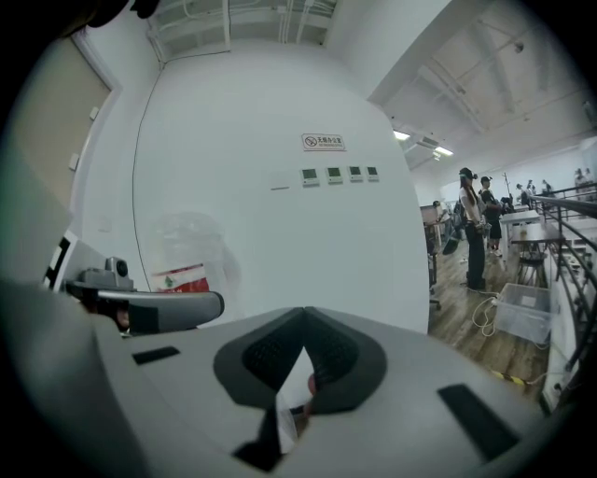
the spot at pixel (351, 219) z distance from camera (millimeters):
696
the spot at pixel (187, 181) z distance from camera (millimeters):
526
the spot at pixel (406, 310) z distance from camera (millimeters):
769
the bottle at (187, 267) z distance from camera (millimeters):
326
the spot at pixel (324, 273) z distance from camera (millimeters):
651
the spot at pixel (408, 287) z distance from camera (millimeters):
775
